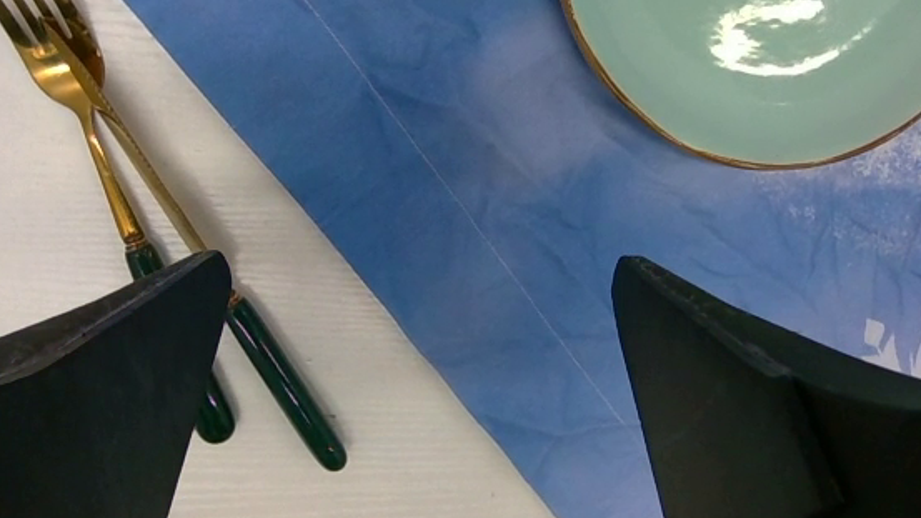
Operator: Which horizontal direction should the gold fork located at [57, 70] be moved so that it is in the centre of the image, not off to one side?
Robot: Right
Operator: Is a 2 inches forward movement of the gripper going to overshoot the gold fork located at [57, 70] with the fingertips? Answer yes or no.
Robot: No
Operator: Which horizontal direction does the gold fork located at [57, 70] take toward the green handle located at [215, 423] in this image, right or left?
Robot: Right
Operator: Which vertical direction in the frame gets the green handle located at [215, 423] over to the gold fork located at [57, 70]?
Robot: Up
